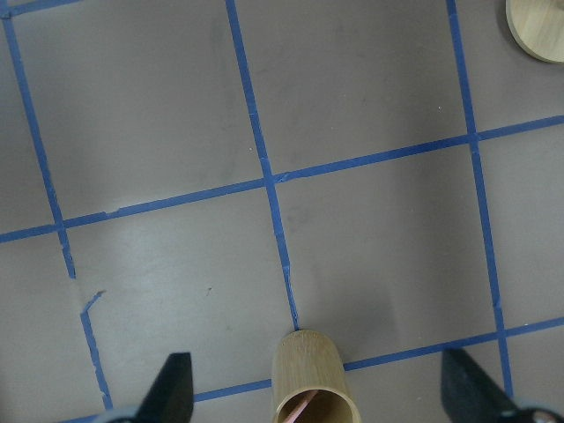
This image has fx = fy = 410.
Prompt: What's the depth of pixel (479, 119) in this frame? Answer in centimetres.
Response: 46.6 cm

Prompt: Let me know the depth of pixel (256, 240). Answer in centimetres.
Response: 47.7 cm

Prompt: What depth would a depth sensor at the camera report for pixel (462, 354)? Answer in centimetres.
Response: 13.7 cm

